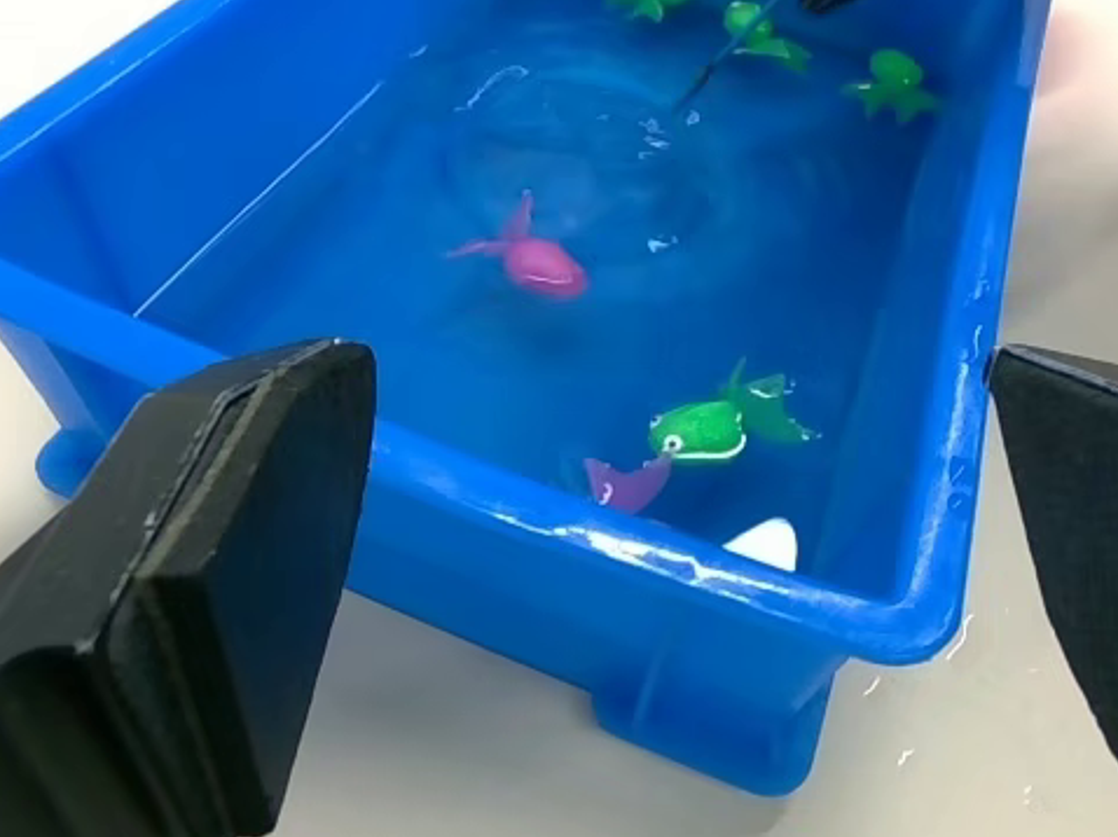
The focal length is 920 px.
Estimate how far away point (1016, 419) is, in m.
0.09
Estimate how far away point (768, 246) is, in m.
0.27
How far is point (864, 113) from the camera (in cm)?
32.4
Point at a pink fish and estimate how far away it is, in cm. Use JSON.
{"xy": [536, 263], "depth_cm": 24.5}
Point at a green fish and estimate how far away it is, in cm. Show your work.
Position in the image: (896, 87)
Edge pixels: (870, 67), (917, 113)
Size in pixels = sqrt((917 - 870)**2 + (113 - 67)**2) = 66 px
Actual size ~ 2.5 cm
Distance = focal length * actual size / size in pixels = 920 * 2.5 / 66 = 34.8 cm
